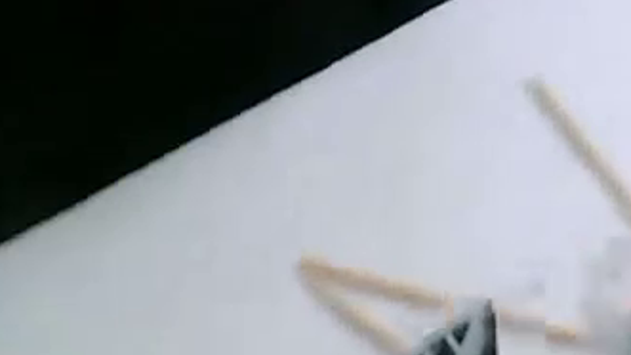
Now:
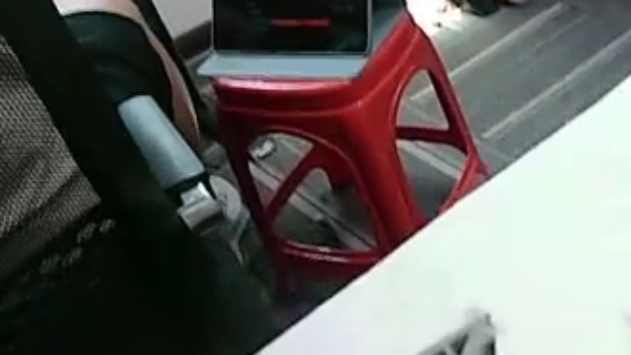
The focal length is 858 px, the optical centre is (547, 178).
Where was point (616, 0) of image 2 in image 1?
out of view
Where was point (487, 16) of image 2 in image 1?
out of view
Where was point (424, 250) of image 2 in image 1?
out of view
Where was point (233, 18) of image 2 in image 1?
out of view
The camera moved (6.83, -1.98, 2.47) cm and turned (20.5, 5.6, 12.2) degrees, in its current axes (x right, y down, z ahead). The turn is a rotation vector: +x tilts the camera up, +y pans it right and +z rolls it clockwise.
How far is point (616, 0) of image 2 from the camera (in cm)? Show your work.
Same point in image 1: out of view, so can't triangulate
Estimated depth ≈ 215.6 cm
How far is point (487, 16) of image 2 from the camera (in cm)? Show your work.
Same point in image 1: out of view, so can't triangulate
Estimated depth ≈ 220.6 cm
